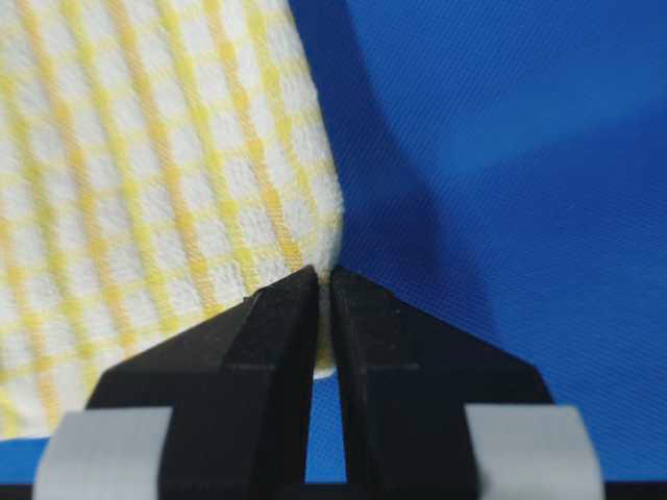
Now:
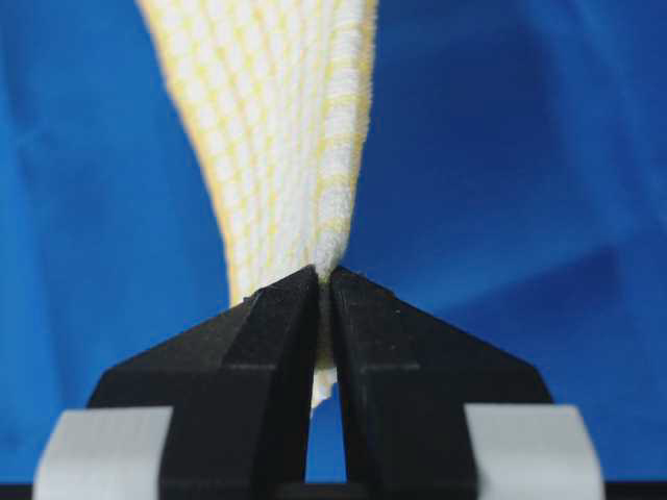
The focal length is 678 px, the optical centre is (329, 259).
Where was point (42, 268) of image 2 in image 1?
out of view
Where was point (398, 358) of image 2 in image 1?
on the gripper
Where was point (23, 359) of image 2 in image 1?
out of view
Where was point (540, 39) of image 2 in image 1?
out of view
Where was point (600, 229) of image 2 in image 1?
out of view
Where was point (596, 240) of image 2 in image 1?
out of view
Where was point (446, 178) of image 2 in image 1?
out of view
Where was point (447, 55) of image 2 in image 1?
out of view
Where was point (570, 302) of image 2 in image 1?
out of view
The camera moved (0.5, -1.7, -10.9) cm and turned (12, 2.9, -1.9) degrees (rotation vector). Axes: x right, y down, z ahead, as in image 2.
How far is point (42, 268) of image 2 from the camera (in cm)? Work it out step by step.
Match in image 1: out of view, so can't triangulate
Depth by eye ≈ 29.7 cm
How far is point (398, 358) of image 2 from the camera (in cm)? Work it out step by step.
Match in image 1: it moves with the camera, so can't triangulate
Depth by eye ≈ 9.0 cm
